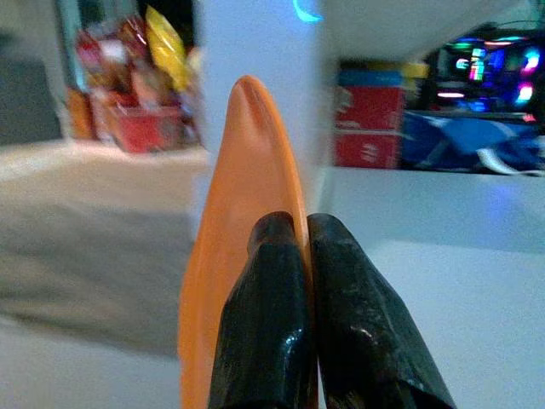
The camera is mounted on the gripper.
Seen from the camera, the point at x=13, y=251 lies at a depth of 37.9 centimetres.
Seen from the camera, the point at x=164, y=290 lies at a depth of 35.4 centimetres.
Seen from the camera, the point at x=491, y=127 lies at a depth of 89.2 centimetres.
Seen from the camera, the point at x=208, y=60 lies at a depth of 27.5 centimetres.
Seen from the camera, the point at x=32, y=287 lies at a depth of 39.4 centimetres.
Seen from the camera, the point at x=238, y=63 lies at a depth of 27.1 centimetres.
